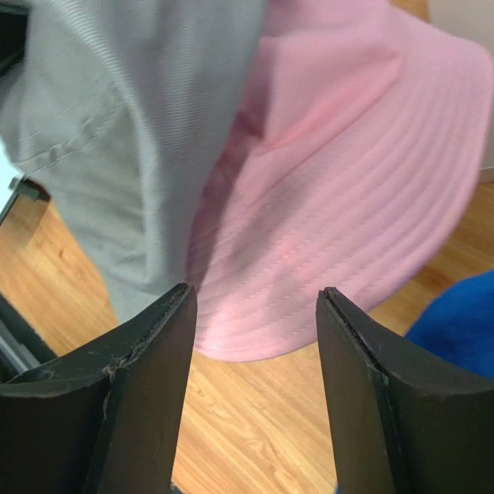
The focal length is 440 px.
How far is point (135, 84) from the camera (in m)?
0.132
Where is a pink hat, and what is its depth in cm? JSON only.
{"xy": [339, 187], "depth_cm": 18.8}
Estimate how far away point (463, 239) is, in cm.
31.2
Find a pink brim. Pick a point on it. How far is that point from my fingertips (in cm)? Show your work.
Where the fingertips would meet: at (251, 296), depth ≈ 14.9 cm
Pink brim: at (352, 221), depth ≈ 18.8 cm
Forward = object depth - fingertip depth = 18.8 - 14.9 = 3.9 cm
Right of the fingertips ≈ 4.3 cm
Down from the fingertips ≈ -2.7 cm
Total distance = sqrt(forward^2 + right^2 + down^2) = sqrt(3.9^2 + 4.3^2 + (-2.7)^2) = 6.4 cm
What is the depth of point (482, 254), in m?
0.304
